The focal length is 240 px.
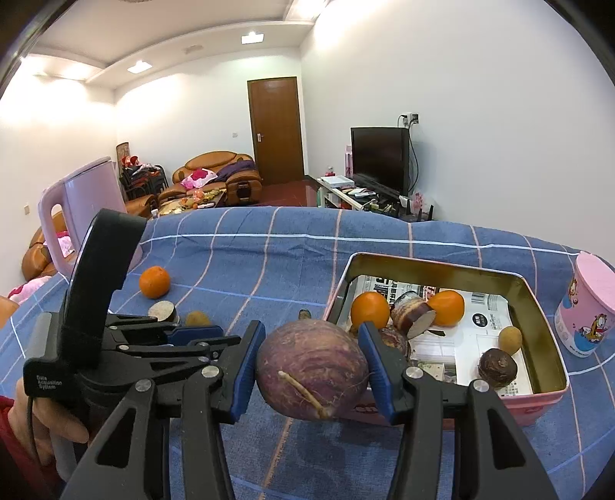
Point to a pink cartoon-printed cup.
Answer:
(586, 308)

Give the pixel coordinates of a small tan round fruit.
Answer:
(510, 339)

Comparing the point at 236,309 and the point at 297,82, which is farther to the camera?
the point at 297,82

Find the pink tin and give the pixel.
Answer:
(538, 404)

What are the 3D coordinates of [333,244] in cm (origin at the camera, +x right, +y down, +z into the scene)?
(2.8, -2.4, 28.0)

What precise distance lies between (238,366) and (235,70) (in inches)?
181.32

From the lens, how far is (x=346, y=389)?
77 mm

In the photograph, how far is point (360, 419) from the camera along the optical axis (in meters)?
0.134

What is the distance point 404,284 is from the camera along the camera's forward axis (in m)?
0.241

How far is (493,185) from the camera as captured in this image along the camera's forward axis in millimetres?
824

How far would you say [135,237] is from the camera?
93mm

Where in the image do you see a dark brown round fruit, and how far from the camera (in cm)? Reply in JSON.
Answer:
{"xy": [497, 365], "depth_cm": 12.4}

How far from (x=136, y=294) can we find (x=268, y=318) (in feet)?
0.704

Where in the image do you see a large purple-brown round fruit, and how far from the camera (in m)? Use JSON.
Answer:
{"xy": [312, 370], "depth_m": 0.077}

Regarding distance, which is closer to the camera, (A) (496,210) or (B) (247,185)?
(A) (496,210)

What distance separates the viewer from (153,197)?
2.828 m

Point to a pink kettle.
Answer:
(83, 208)

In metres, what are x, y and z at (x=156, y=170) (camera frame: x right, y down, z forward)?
(-2.602, -1.610, 3.152)

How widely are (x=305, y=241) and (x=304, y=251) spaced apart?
0.52 inches

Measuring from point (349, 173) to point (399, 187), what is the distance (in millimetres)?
887

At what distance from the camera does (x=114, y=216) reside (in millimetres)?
82

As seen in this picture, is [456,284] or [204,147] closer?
[456,284]

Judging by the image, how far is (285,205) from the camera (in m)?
3.117
